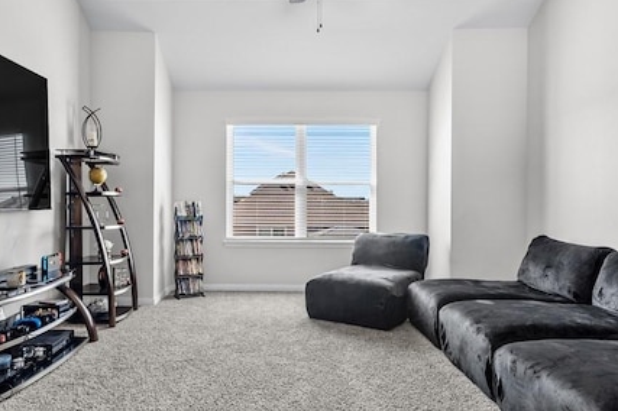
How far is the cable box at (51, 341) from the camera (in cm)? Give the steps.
Opposite edges: (35, 348), (72, 330)
Actual size: about 25.6 cm
Size in pixels = sqrt((72 - 35)^2 + (348 - 330)^2) = 41 px
Focal length: about 470 px
Depth = focal length * actual size / size in pixels = 470 * 25.6 / 41 = 293.5 cm
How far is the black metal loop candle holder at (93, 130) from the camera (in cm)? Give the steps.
Opposite edges: (92, 107), (92, 150)
Actual size: about 36.5 cm
Size in pixels = 150 - 107 = 43 px
Depth = focal length * actual size / size in pixels = 470 * 36.5 / 43 = 399.0 cm
